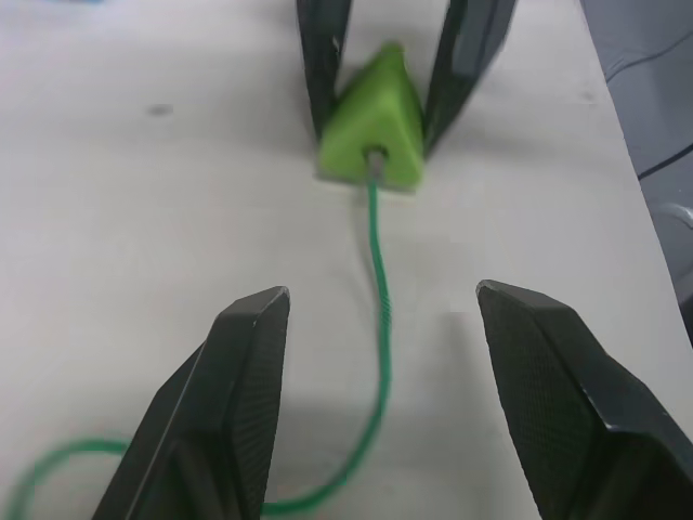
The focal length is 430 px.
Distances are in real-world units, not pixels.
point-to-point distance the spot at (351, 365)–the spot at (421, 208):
5 cm
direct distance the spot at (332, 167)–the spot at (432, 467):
8 cm
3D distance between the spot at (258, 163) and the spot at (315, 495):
9 cm
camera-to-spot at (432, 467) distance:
9 cm
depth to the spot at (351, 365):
11 cm
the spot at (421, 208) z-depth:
13 cm
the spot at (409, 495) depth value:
9 cm
